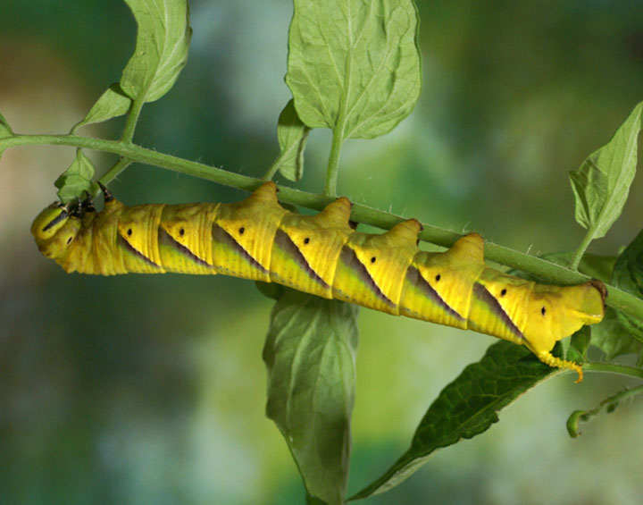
The z-distance from the camera to pixel (413, 234) is 0.193 metres.
The z-distance from the camera to the green leaf at pixel (467, 407) is 0.200 metres.
The z-distance from the camera to pixel (347, 63) is 0.189 metres.
